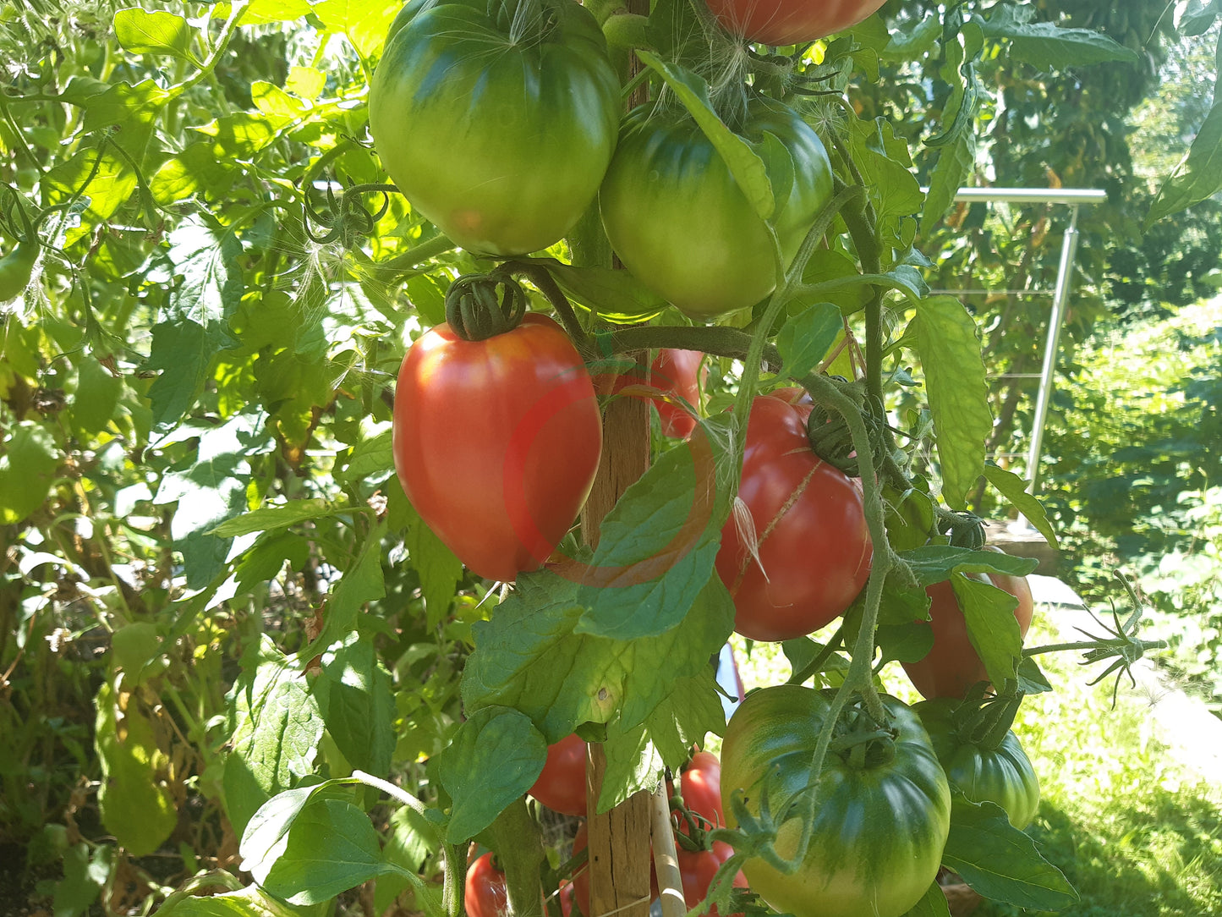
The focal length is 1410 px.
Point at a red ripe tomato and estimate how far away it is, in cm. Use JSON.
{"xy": [496, 442], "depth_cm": 58.8}
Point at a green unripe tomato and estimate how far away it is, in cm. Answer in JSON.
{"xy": [709, 206], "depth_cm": 55.6}
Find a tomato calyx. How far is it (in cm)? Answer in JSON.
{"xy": [985, 716], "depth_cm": 73.6}
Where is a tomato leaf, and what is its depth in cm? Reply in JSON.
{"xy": [584, 661], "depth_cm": 57.8}
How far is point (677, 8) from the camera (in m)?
0.60
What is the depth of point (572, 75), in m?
0.55
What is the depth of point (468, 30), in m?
0.55
